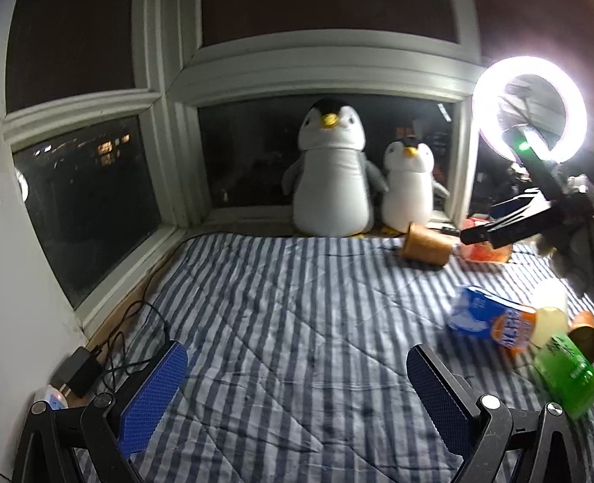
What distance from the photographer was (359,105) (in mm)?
564

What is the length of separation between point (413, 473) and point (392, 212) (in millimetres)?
500

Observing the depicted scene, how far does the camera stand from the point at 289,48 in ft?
1.548

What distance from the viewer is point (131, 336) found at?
341 millimetres

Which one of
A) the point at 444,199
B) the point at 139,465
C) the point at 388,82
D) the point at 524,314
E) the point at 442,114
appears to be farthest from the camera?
the point at 444,199

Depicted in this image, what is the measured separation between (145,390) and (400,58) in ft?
2.102

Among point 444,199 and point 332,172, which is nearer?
point 332,172

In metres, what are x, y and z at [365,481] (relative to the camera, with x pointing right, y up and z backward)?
(0.063, -0.217, -0.165)

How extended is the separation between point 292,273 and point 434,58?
55.3 centimetres

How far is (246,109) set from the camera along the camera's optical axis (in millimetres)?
607

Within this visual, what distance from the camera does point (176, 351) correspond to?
99 millimetres

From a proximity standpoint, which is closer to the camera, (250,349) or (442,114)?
(250,349)

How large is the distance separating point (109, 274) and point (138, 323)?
190 millimetres

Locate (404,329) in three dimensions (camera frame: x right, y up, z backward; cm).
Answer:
(14.8, -11.9, -33.4)

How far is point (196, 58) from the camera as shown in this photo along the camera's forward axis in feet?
1.638

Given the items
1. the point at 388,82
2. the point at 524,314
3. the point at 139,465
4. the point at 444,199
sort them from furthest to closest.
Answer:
the point at 444,199, the point at 388,82, the point at 524,314, the point at 139,465

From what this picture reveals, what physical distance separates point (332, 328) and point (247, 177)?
49.2cm

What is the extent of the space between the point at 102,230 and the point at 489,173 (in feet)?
3.058

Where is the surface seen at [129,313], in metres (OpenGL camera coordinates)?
(-0.294, -0.120, -0.390)

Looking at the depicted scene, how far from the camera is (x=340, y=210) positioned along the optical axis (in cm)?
53.6

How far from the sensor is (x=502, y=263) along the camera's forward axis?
1.443 ft

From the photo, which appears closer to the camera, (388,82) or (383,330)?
(383,330)

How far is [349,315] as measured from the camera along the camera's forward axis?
368 millimetres
